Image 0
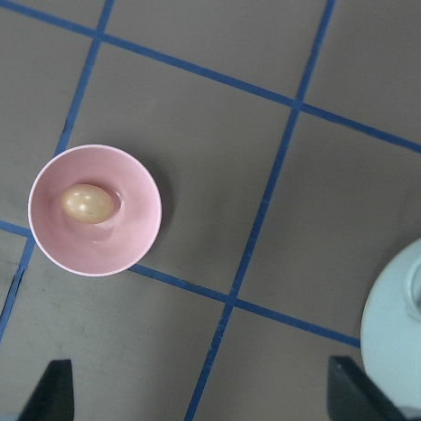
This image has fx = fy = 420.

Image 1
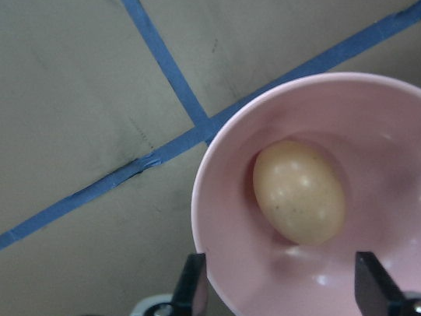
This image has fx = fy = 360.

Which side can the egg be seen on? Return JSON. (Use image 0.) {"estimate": "left"}
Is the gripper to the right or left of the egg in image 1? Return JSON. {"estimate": "left"}
